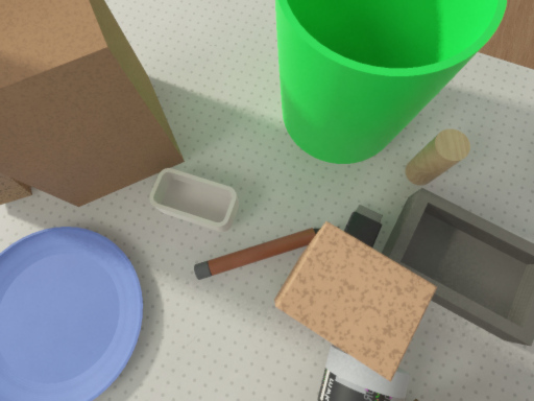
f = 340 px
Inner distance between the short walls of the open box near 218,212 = 6.2 centimeters
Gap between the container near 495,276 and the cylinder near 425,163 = 1.4 centimeters
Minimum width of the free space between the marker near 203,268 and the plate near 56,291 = 4.5 centimeters
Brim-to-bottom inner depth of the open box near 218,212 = 2.1 centimeters
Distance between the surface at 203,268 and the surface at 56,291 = 12.4 centimeters
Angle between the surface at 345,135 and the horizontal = 87°
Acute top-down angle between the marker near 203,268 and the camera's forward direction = 76°
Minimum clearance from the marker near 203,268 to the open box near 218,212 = 2.0 centimeters
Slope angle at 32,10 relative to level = 0°
